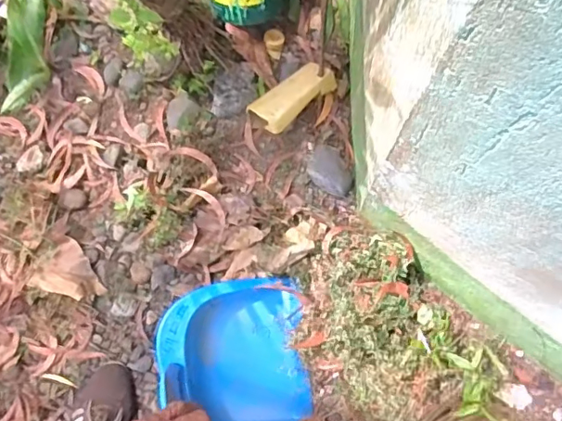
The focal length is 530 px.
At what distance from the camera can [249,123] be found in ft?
3.75

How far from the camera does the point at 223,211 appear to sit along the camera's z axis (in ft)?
3.55

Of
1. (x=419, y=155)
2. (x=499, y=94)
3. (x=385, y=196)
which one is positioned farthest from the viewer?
(x=385, y=196)

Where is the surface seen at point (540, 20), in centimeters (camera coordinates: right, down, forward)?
(14.9, -10.9, 30.3)

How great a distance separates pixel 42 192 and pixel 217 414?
1.872ft

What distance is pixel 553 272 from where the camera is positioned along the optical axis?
1.917 feet

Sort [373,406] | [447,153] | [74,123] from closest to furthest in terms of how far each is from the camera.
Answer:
[447,153] < [373,406] < [74,123]

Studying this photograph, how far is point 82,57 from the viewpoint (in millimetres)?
1199

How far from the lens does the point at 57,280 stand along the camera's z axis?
106.4 cm

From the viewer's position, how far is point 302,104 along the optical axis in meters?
1.08

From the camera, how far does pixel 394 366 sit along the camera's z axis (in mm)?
895

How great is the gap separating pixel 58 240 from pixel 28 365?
0.867 feet

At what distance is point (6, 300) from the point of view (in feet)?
3.59

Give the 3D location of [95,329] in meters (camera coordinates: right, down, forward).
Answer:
(-0.385, 0.248, 1.096)

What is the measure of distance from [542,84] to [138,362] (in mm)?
964

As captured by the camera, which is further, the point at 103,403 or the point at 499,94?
the point at 103,403

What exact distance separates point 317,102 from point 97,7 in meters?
0.55

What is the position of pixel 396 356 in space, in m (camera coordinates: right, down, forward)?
(0.196, 0.249, 0.897)

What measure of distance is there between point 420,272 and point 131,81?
29.48 inches

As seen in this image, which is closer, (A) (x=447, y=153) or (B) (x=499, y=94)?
(B) (x=499, y=94)

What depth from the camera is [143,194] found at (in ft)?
3.65

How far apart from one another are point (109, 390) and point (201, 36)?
0.74m

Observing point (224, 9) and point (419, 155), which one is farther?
point (224, 9)
